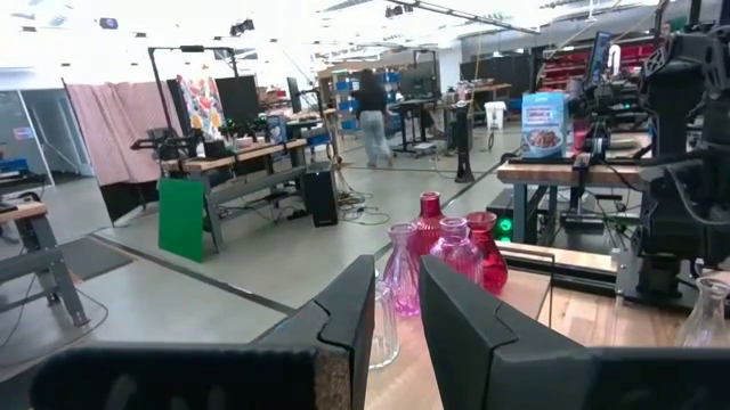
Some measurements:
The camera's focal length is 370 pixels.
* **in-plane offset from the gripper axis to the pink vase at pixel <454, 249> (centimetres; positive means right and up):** (8.3, -12.3)
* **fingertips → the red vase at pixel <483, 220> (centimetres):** 38.3
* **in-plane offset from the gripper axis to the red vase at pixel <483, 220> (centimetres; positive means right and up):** (13.5, -11.9)
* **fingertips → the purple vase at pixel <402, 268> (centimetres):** 33.4
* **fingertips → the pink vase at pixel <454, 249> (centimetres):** 30.3
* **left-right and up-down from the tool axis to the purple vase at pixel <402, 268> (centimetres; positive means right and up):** (3.0, -16.1)
